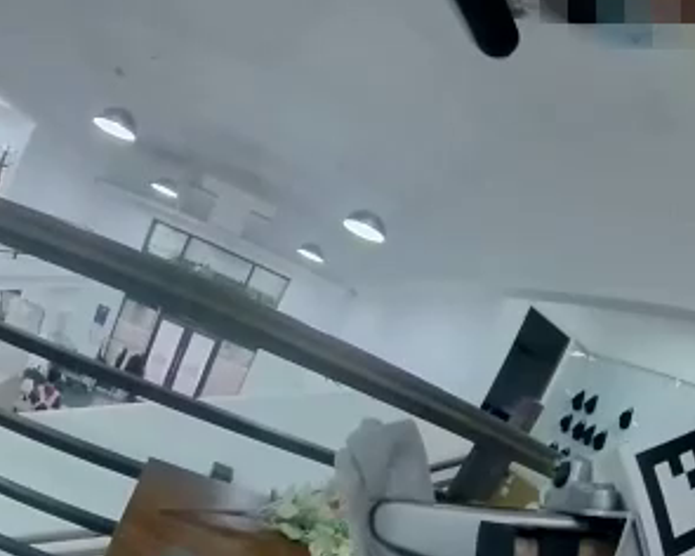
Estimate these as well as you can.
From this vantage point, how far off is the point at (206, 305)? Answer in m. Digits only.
0.583
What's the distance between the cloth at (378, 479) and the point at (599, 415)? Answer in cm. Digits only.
477.5
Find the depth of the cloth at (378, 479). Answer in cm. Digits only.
17.5
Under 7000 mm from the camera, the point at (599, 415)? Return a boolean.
True
